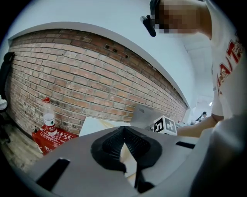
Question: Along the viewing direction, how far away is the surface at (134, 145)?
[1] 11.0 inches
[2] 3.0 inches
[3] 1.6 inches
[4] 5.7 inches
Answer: 2

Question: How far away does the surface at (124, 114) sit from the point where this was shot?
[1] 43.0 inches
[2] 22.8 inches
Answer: 2

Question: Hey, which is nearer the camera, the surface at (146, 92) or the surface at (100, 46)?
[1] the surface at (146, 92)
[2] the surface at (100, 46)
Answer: 2

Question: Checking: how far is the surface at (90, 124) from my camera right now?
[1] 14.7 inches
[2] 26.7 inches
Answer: 1

